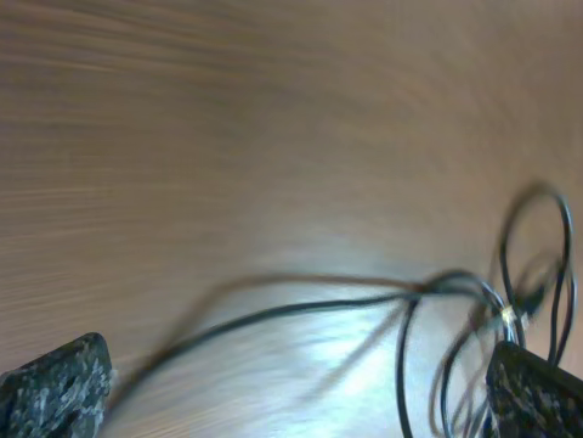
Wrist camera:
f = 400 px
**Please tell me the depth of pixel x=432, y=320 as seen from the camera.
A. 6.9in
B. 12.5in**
B. 12.5in

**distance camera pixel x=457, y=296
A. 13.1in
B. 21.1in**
A. 13.1in

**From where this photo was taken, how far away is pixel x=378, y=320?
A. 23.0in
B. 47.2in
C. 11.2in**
C. 11.2in

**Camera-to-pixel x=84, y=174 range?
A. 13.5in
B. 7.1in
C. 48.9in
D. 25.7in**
B. 7.1in

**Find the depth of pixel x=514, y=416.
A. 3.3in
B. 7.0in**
A. 3.3in

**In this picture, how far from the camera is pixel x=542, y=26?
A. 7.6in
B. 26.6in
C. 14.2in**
C. 14.2in

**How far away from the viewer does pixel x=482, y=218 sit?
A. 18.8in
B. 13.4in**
B. 13.4in

